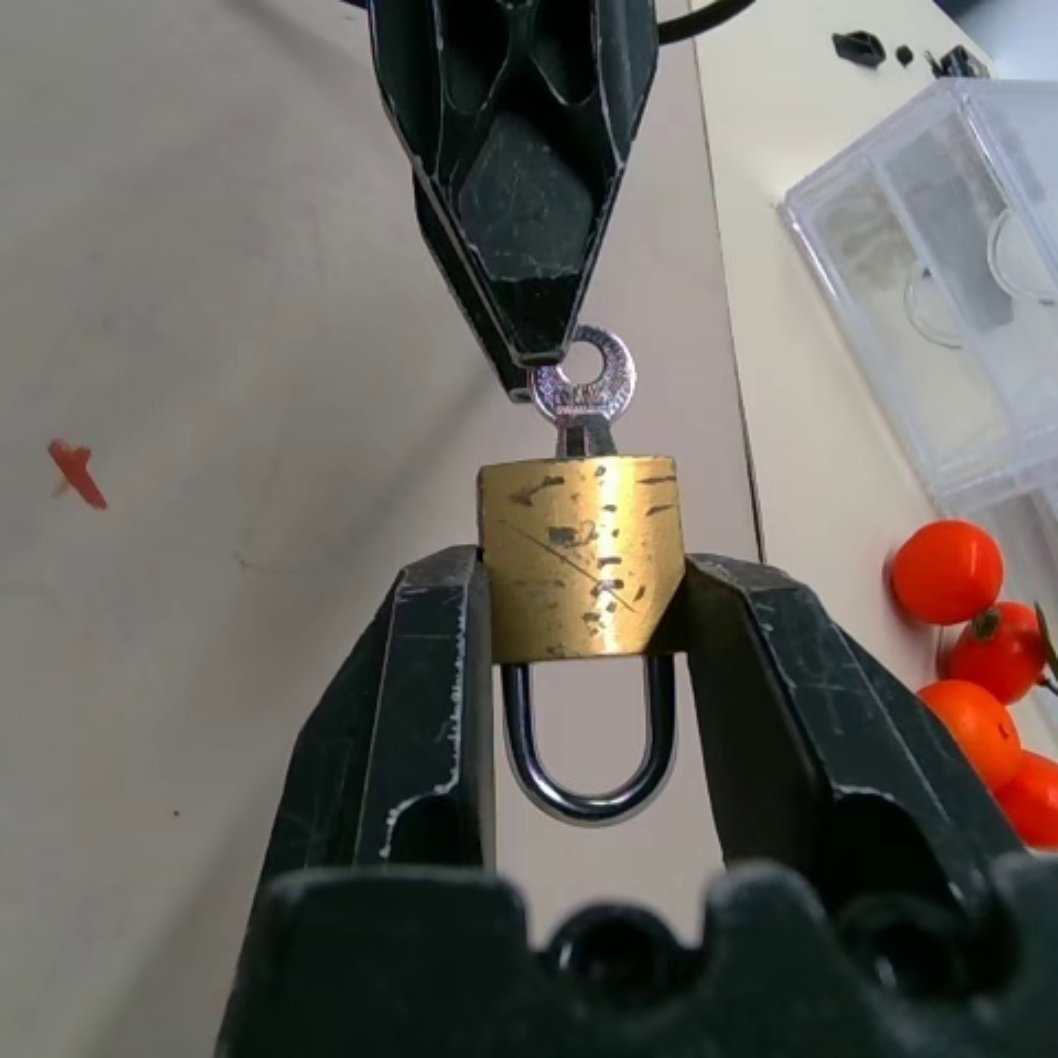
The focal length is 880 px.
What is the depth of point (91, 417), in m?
0.174
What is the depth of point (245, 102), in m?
0.225
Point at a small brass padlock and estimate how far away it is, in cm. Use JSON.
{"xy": [578, 527], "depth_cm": 9.8}
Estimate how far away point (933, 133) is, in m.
0.356
